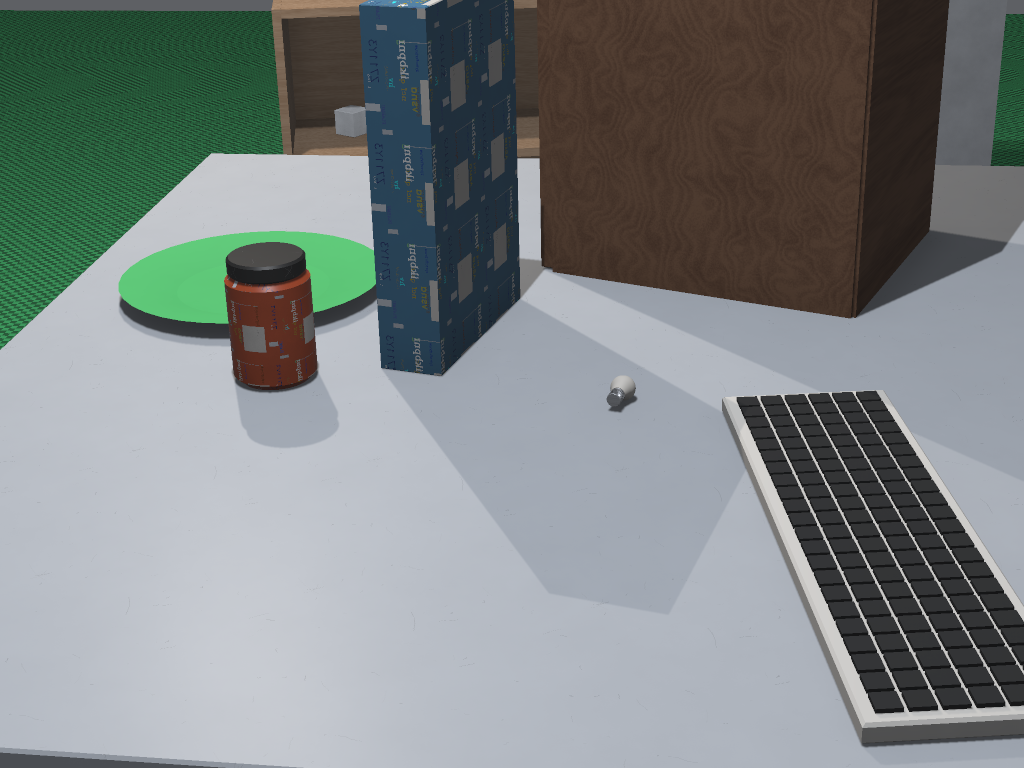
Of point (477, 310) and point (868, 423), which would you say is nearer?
point (868, 423)

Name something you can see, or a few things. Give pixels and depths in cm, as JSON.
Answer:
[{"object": "jar", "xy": [270, 315], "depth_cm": 131.4}, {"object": "bulb", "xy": [621, 390], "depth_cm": 129.4}]

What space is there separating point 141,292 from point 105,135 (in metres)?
3.011

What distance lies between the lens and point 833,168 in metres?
1.415

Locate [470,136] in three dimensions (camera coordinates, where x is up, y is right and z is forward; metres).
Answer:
(0.207, -0.035, 1.357)

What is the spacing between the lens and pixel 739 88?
4.683 feet

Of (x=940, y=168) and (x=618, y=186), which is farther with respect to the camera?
(x=940, y=168)

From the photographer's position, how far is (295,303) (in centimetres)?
132.0

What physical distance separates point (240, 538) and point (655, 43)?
24.16 inches

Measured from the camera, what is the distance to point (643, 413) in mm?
1289

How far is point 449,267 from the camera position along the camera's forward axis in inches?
53.13

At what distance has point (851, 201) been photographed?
1419 mm

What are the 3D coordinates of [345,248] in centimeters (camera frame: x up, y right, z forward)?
(13.6, -16.7, 162.4)

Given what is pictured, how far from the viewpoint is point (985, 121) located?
2904 mm

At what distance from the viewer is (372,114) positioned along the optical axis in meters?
1.290

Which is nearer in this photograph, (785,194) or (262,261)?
(262,261)

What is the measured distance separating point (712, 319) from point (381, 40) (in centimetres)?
40.8

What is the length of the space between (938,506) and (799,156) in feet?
1.412
